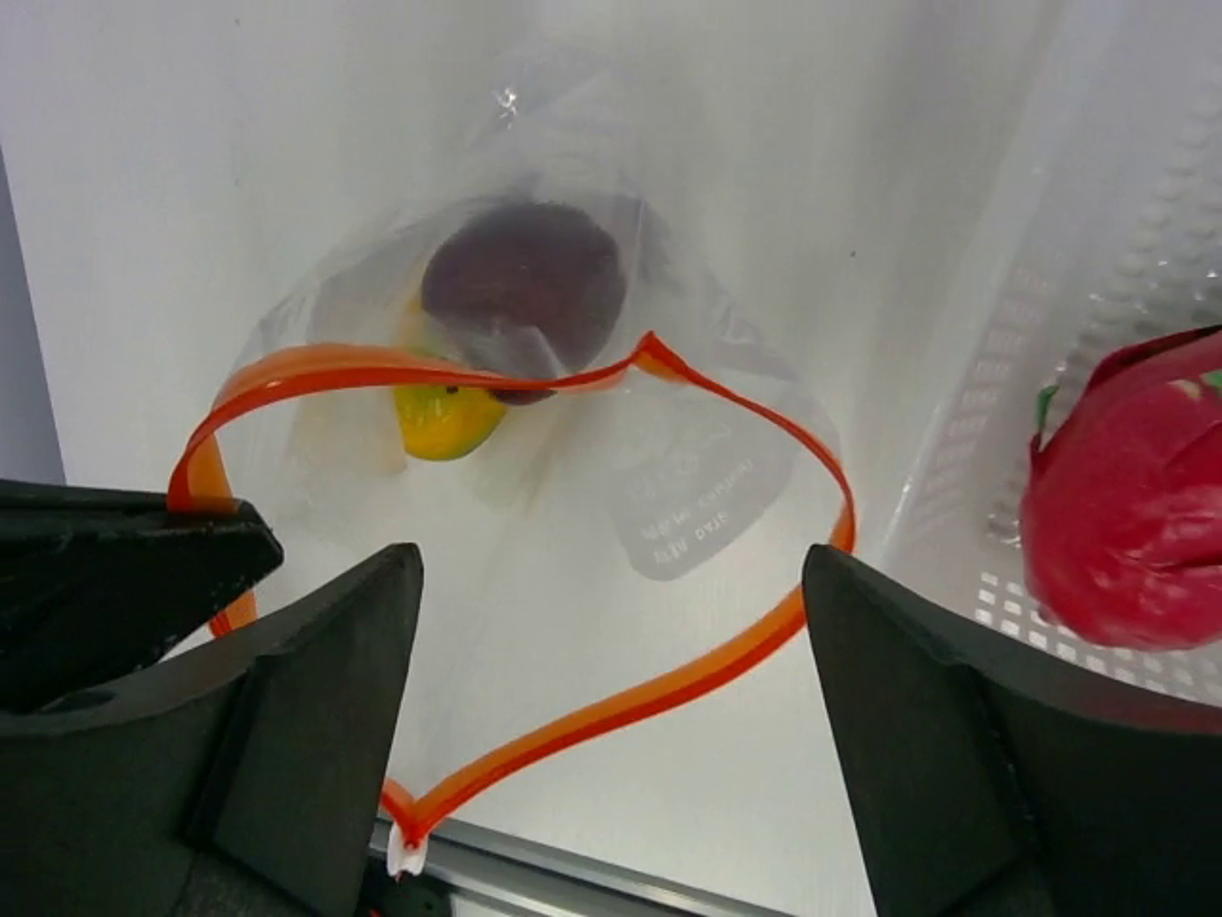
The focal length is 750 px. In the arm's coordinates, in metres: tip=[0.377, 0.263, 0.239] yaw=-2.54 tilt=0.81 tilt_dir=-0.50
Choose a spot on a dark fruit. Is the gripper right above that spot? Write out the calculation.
Dark fruit: pixel (524, 285)
Going straight down, the gripper lands at: (826, 432)
Error right in the image ≈ -0.152 m
Error up in the image ≈ 0.073 m
Image right, in the arm's axes = (cos(yaw), sin(yaw)) = (cos(-2.54), sin(-2.54)) = (-0.824, -0.566)
Image up, in the arm's axes = (-sin(yaw), cos(yaw)) = (0.566, -0.824)
Move = error right × image right + error up × image up = -0.152 × (-0.824, -0.566) + 0.073 × (0.566, -0.824) = (0.167, 0.026) m
Goal = tip + move = (0.377, 0.263) + (0.167, 0.026) = (0.544, 0.289) m
Length of the move = √(0.167² + 0.026²) = 0.169 m
Lined up (within 0.02 m)? 0.169 ≥ 0.02, so no
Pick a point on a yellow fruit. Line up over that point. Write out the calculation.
Yellow fruit: pixel (447, 421)
Going straight down, the gripper lands at: (826, 432)
Error right in the image ≈ -0.174 m
Error up in the image ≈ 0.005 m
Image right, in the arm's axes = (cos(yaw), sin(yaw)) = (cos(-2.54), sin(-2.54)) = (-0.824, -0.566)
Image up, in the arm's axes = (-sin(yaw), cos(yaw)) = (0.566, -0.824)
Move = error right × image right + error up × image up = -0.174 × (-0.824, -0.566) + 0.005 × (0.566, -0.824) = (0.146, 0.094) m
Goal = tip + move = (0.377, 0.263) + (0.146, 0.094) = (0.523, 0.357) m
Length of the move = √(0.146² + 0.094²) = 0.174 m
Lined up already (within 0.02 m)? 0.174 ≥ 0.02, so no
